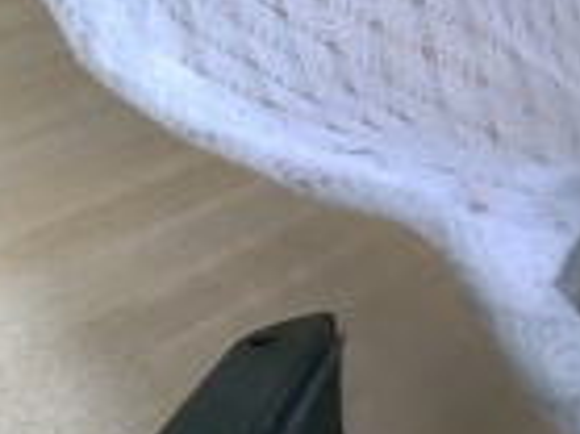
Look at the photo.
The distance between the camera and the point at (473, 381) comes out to 5.0 in.
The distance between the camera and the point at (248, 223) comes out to 5.0 in.
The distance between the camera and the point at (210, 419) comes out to 3.0 in.
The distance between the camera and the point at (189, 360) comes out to 4.5 in.
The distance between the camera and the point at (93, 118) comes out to 5.0 in.
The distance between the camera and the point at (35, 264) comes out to 4.5 in.
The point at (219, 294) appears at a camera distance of 4.8 in.
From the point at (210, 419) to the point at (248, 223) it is 2.1 in.
